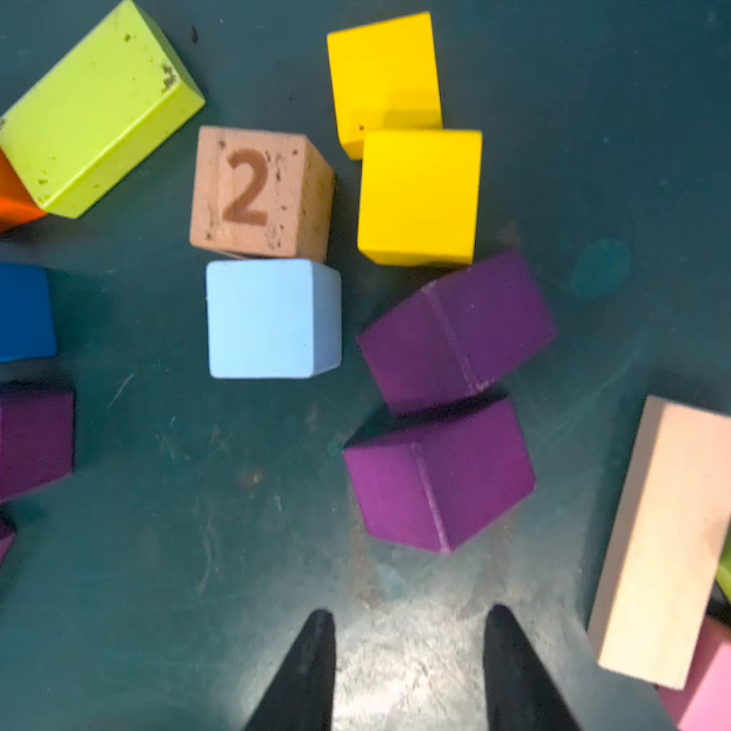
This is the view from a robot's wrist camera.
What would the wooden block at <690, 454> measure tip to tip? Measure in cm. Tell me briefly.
Around 7.3 cm, longest side.

